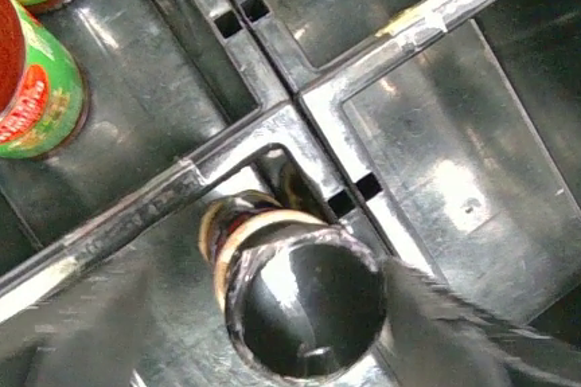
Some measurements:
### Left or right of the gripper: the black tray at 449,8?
right

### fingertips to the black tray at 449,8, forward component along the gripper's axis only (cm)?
around 6.4 cm

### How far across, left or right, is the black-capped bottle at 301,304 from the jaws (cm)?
0.8 cm to the right

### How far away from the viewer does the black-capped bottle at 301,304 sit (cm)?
around 12.3 cm

